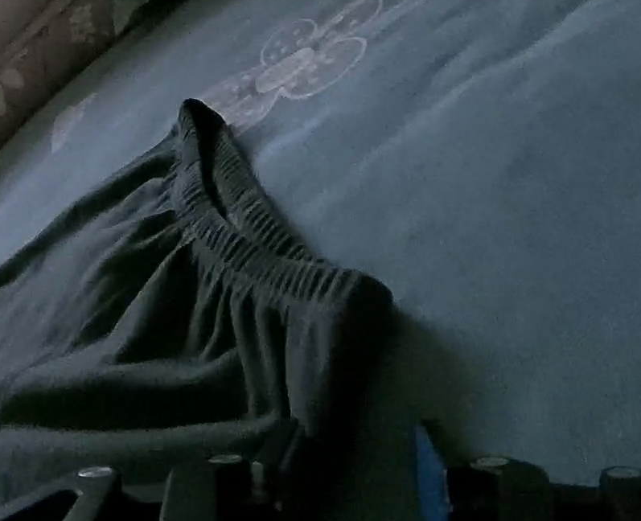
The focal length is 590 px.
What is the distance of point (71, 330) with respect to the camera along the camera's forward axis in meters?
0.299

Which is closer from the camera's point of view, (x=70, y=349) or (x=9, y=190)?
(x=70, y=349)

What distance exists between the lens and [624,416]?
131mm

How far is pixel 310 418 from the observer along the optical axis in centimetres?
16.8

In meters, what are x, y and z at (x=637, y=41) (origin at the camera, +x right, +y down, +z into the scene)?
(0.131, -0.095, 0.216)

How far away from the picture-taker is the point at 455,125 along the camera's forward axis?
245 millimetres

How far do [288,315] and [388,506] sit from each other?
0.074m

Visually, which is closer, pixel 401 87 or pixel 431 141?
pixel 431 141

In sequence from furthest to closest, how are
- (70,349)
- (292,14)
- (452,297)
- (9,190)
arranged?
(9,190), (292,14), (70,349), (452,297)

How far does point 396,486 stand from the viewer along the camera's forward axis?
0.510 feet

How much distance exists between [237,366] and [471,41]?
0.197 metres

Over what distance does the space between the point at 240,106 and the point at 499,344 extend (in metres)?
0.283

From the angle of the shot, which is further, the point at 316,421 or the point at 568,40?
the point at 568,40

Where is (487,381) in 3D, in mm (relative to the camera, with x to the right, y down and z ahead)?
(47, 34, 161)

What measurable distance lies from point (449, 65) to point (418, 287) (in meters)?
0.137

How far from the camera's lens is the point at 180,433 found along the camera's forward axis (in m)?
0.202

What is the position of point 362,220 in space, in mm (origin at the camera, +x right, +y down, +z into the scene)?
(16, -16, 237)

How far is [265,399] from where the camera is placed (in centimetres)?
19.3

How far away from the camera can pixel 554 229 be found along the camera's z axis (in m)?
0.181

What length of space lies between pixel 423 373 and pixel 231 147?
20.7 centimetres

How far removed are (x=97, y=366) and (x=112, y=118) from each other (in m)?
0.371

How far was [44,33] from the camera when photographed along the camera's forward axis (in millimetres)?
838

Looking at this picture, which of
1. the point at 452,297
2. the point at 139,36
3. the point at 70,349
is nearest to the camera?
the point at 452,297
